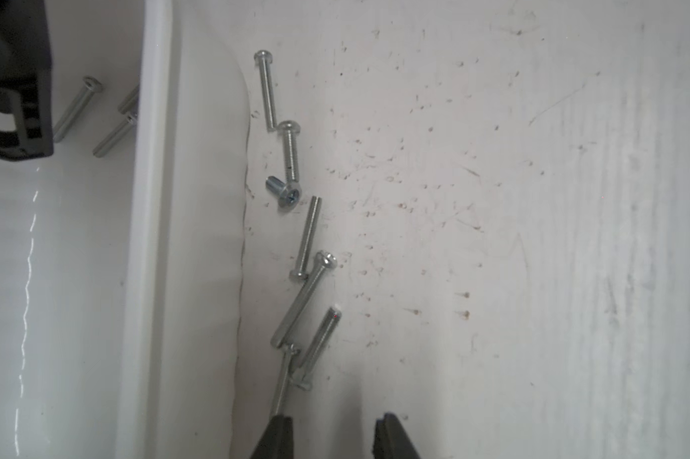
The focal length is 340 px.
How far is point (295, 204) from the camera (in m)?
0.146
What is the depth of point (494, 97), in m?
0.124
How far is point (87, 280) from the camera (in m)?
0.180
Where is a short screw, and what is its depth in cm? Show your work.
Position in the image: (298, 274)
Endpoints: (297, 280), (320, 197)
Apparent size = √((320 − 297)² + (280 − 197)²) = 86 px
Real size ≈ 3.4 cm
Depth = focal length × real size / apparent size = 340 × 3.4 / 86 = 13.4 cm
